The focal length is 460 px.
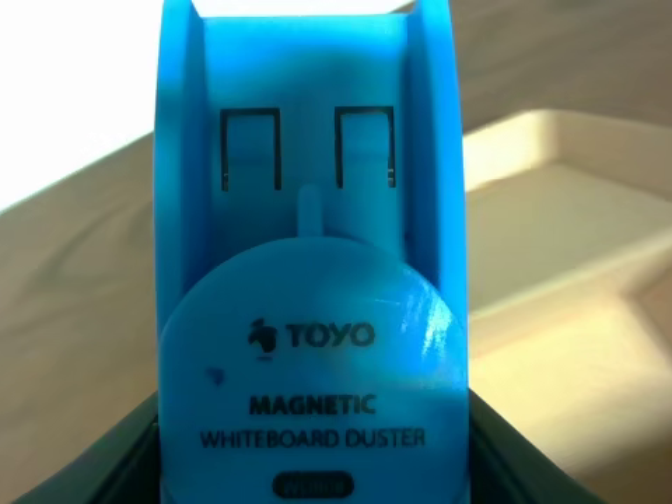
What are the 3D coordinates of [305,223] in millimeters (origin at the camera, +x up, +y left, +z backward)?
(5, 5, -79)

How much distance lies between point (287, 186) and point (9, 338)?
0.38 m

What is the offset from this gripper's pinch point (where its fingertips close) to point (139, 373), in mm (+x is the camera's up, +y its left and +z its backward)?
(-57, 140, -235)

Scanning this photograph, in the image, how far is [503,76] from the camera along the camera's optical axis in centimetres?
40.4

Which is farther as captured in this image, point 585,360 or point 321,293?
point 585,360

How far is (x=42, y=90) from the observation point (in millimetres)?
361

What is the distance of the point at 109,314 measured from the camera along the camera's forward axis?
35.3 cm

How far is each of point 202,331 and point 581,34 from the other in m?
0.46

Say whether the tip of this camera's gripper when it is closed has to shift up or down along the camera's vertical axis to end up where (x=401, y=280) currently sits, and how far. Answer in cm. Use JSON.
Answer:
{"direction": "up", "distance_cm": 2.9}

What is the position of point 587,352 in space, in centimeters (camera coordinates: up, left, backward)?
(-6.4, -16.1, -30.0)

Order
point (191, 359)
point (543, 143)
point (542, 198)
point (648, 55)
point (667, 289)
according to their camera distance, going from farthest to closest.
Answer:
1. point (648, 55)
2. point (543, 143)
3. point (542, 198)
4. point (667, 289)
5. point (191, 359)

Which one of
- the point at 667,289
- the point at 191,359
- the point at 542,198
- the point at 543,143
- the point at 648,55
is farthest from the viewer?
the point at 648,55

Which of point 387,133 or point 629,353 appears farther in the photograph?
point 629,353

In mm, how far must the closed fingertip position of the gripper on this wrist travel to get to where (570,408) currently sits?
252

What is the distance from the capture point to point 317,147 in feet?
0.28

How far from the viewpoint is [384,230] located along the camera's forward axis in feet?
0.27

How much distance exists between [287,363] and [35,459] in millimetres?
345

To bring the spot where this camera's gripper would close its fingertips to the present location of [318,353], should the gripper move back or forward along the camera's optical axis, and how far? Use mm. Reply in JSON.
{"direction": "back", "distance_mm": 24}

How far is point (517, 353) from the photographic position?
0.30 metres

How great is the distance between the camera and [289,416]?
0.07 m

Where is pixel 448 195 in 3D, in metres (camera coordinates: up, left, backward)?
(0.009, -0.018, -0.076)

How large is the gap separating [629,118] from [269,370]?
40.5cm

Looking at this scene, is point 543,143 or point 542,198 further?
point 543,143

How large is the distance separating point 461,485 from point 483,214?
0.824ft

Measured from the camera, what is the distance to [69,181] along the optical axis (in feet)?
1.37

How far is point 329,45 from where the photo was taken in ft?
0.28

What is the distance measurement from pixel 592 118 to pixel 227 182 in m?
0.38
